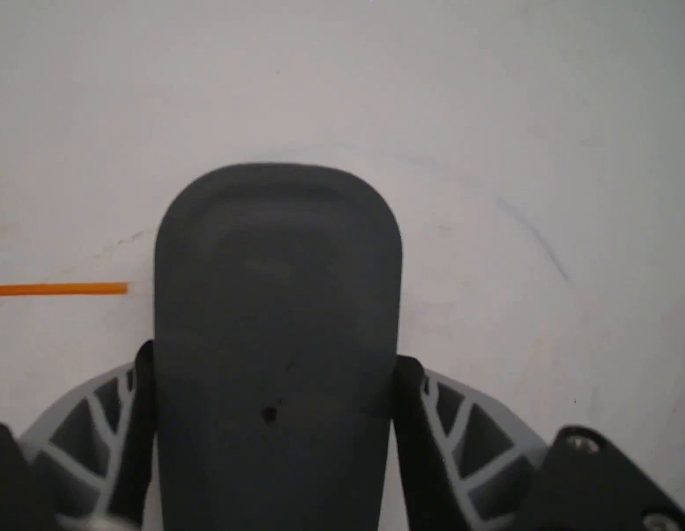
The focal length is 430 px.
What's the camera's distance to the spot at pixel x=317, y=315?
Options: 4.7 centimetres | 9.8 centimetres | 2.3 centimetres | 20.2 centimetres
9.8 centimetres
Tell me the distance from the viewpoint to the dark grey eraser seen at x=277, y=381.
Options: 9.8 centimetres | 21.0 centimetres | 45.0 centimetres | 4.5 centimetres
9.8 centimetres
Check the photo: how much farther is the spot at pixel x=682, y=474 than the spot at pixel x=313, y=19?
Options: 8.3 centimetres | 2.9 centimetres | 14.0 centimetres | 4.9 centimetres
8.3 centimetres
Does the gap between the lens and the spot at pixel x=159, y=28 exceed 20 centimetres?
Options: No | Yes
No
Please report the distance between the lens and the thin orange stroke seen at x=19, y=289.
Options: 20.1 centimetres | 9.7 centimetres
9.7 centimetres
